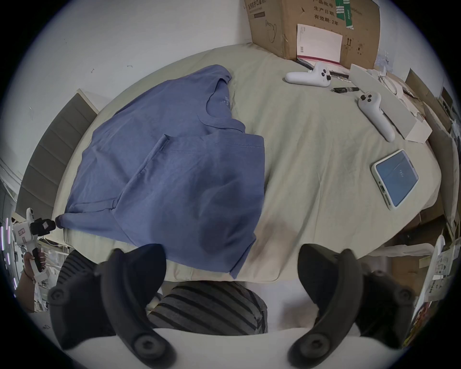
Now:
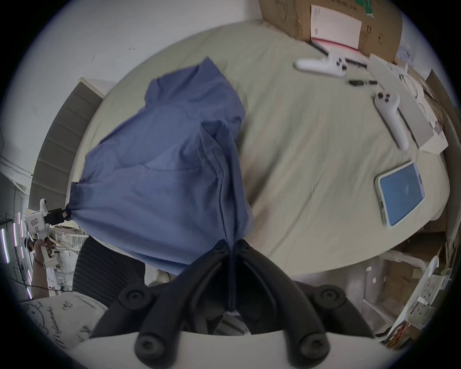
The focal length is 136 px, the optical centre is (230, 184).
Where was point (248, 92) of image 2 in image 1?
[244, 102]
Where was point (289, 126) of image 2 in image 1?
[285, 128]
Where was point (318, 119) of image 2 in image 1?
[311, 121]
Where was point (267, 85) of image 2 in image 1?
[261, 96]
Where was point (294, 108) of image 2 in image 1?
[288, 113]
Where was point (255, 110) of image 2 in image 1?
[252, 116]
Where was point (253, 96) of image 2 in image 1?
[249, 105]
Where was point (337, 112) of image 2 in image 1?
[327, 115]
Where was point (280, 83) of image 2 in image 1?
[272, 94]
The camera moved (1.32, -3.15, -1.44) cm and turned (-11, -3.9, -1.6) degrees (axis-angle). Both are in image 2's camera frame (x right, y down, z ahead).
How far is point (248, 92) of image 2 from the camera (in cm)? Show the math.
In image 1: (244, 102)
Lens distortion: too large to triangulate
Depth by eye ~ 20.6 cm
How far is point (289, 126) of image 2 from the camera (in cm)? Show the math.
In image 1: (285, 128)
Lens distortion: too large to triangulate
Depth by eye ~ 17.2 cm
